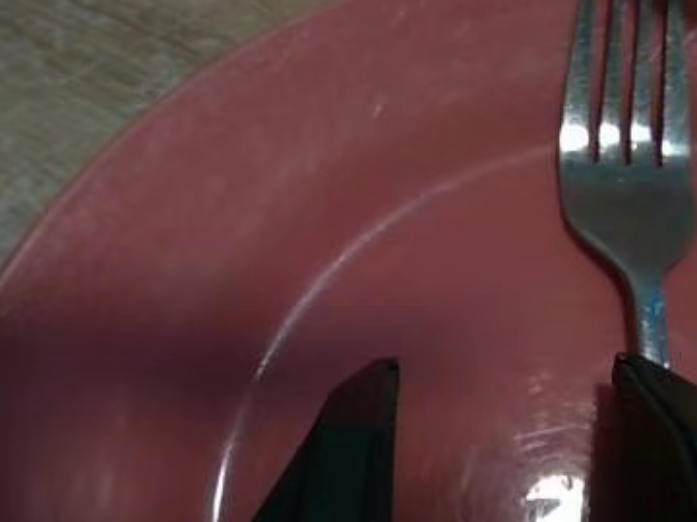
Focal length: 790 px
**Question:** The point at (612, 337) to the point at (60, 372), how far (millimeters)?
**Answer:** Around 75 millimeters

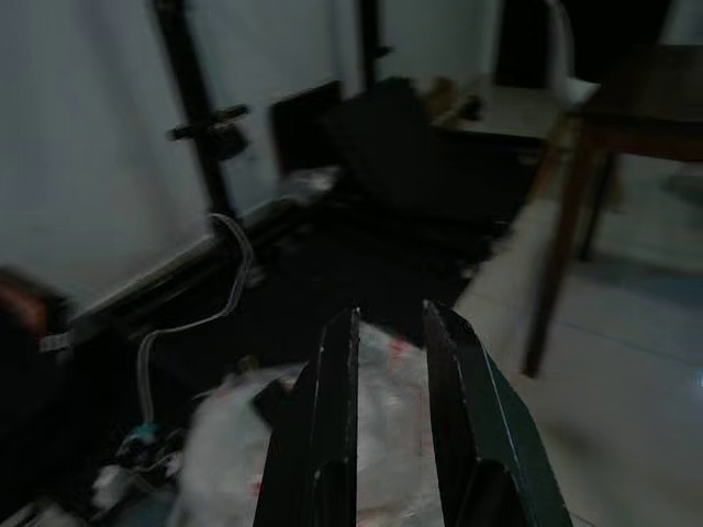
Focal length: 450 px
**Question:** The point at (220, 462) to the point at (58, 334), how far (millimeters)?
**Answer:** Around 426 millimeters

